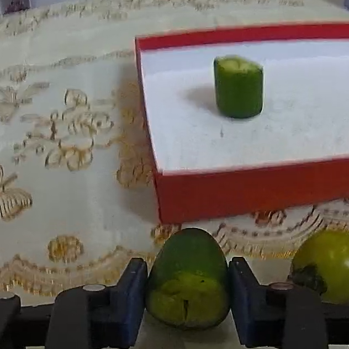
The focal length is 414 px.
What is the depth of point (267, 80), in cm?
32.6
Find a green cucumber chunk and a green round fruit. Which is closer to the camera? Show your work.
Green cucumber chunk: pixel (238, 86), depth ≈ 26.7 cm
Green round fruit: pixel (333, 258), depth ≈ 15.2 cm
Compare the depths: 15.2 < 26.7
Closer: green round fruit
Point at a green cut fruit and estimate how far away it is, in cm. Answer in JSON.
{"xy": [189, 285], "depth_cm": 12.8}
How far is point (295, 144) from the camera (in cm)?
25.7
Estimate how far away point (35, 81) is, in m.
0.353
